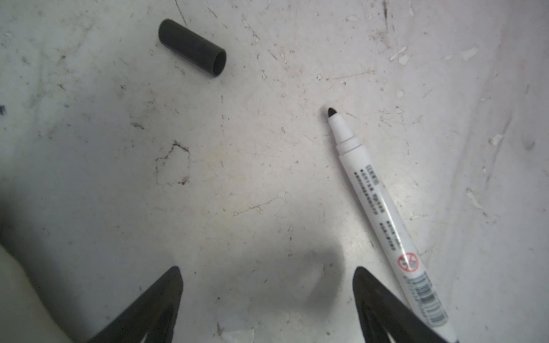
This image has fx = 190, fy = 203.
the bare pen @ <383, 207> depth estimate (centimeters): 10.1
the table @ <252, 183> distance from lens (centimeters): 10.8
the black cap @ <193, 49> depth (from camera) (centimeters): 10.0
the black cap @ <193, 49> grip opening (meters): 0.013
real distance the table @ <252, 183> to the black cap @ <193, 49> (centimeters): 7.3
